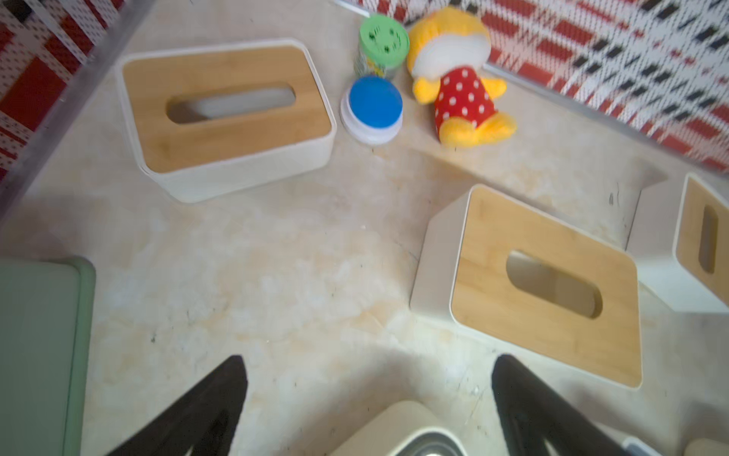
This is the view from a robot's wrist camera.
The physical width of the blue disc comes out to 0.07 m.
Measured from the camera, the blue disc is 0.33 m away.
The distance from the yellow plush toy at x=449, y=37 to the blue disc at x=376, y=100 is 0.12 m.
